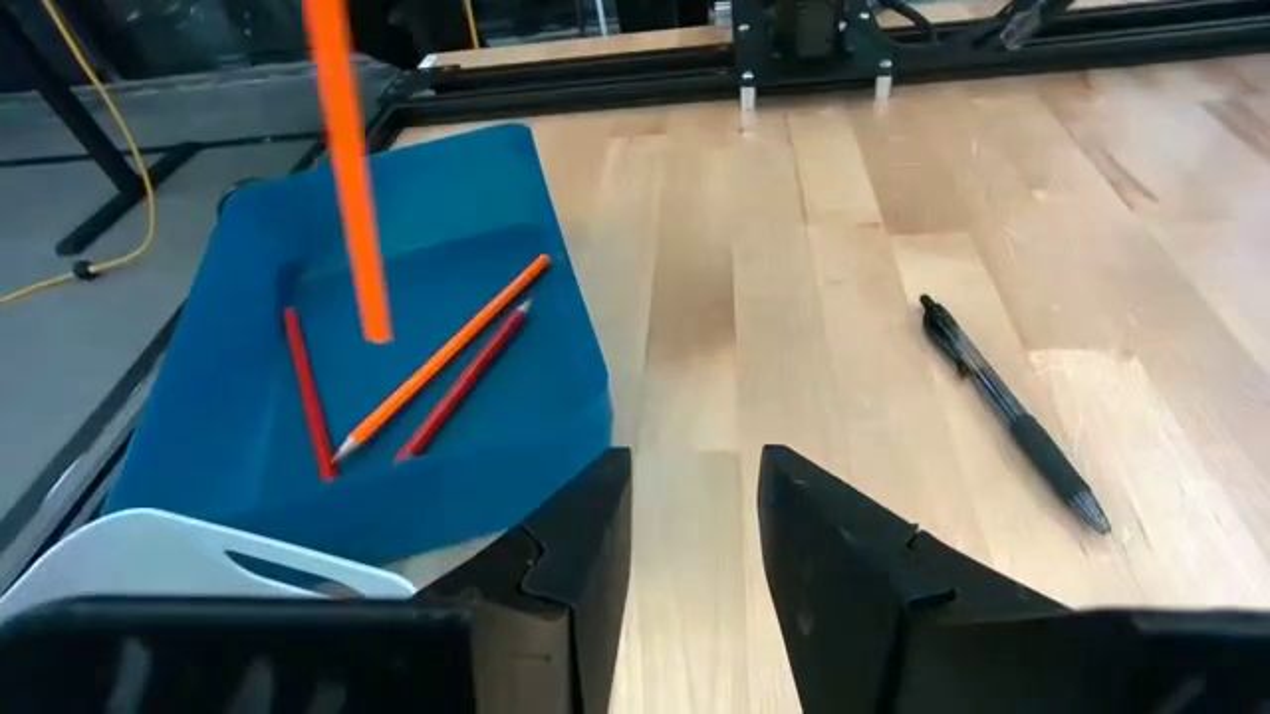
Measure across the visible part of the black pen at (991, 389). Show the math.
Real size ≈ 13.3 cm
Edges: (921, 304), (1108, 531)
Size in the image = √((1108 − 921)² + (531 − 304)²) = 294 px
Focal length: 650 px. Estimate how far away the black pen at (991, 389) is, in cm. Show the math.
Distance from the camera = focal length × real size / size in the image = 650 × 13.3 / 294 = 29.4 cm
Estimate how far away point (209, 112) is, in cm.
287.2
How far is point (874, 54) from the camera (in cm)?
50.3
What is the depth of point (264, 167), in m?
2.422
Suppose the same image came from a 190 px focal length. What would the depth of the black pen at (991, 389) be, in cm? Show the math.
Distance from the camera = focal length × real size / size in the image = 190 × 13.3 / 294 = 8.6 cm
